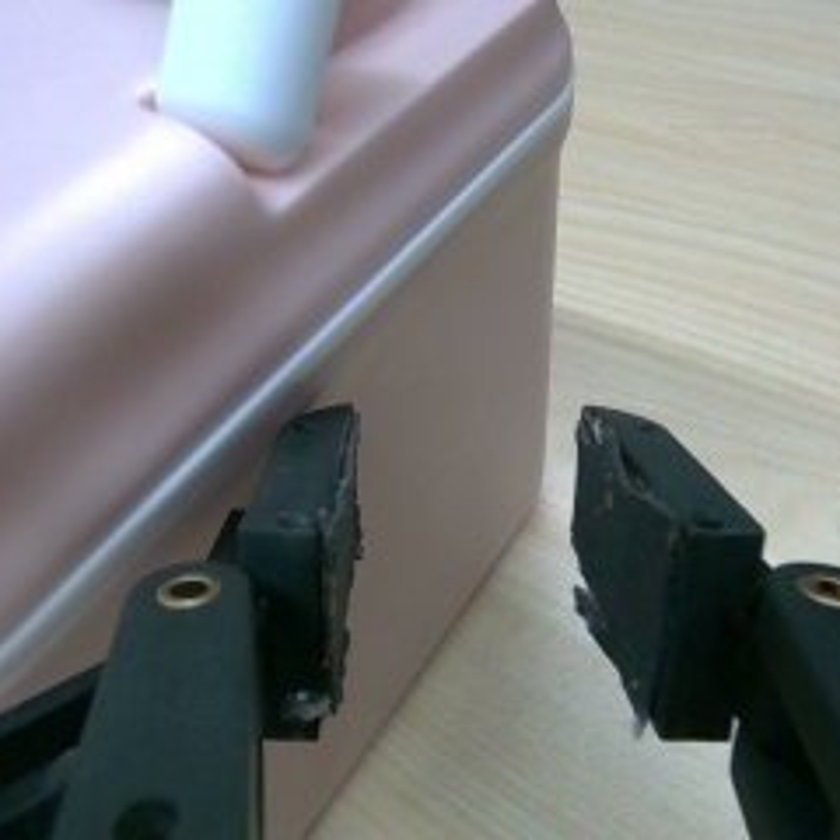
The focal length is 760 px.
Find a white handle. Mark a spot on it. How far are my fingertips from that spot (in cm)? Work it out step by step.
Where the fingertips would meet: pixel (460, 478), depth ≈ 11.2 cm
White handle: pixel (246, 43), depth ≈ 10.0 cm
Forward = object depth - fingertip depth = 10.0 - 11.2 = -1.2 cm
Right of the fingertips ≈ -2.9 cm
Down from the fingertips ≈ -5.8 cm
Straight-line distance = √(forward² + right² + down²) = √((-1.2)² + (-2.9)² + (-5.8)²) = 6.6 cm
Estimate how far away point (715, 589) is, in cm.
7.5
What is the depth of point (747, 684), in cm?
7.5
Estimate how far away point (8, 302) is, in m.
0.088
